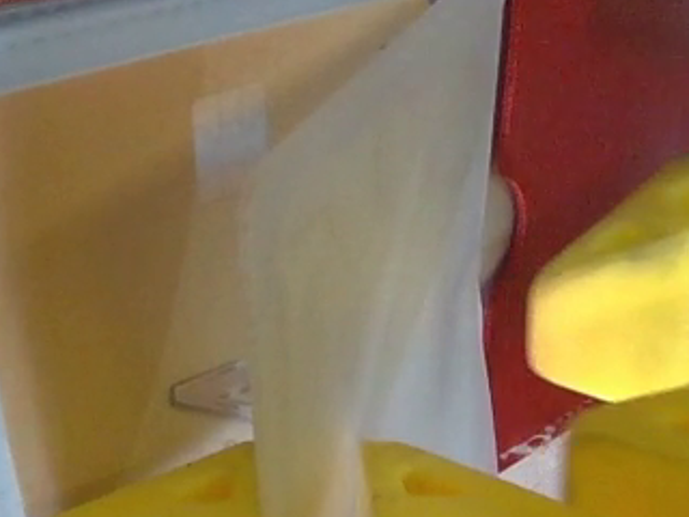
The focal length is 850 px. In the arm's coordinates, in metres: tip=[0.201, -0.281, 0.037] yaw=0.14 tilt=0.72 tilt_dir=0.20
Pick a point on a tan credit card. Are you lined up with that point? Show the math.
Tan credit card: at (95, 182)
Spot straight below the gripper: (318, 484)
Error right in the picture ≈ -0.018 m
Error up in the picture ≈ 0.040 m
Picture right, in the arm's axes = (cos(yaw), sin(yaw)) = (cos(0.14), sin(0.14)) = (0.990, 0.140)
Picture up, in the arm's axes = (-sin(yaw), cos(yaw)) = (-0.140, 0.990)
Move = error right × picture right + error up × picture up = -0.018 × (0.990, 0.140) + 0.040 × (-0.140, 0.990) = (-0.023, 0.037) m
Target = tip + move = (0.201, -0.281) + (-0.023, 0.037) = (0.178, -0.244) m
Length of the move = √((-0.023)² + 0.037²) = 0.044 m
Lined up (within 0.02 m)? 0.044 ≥ 0.02, so no
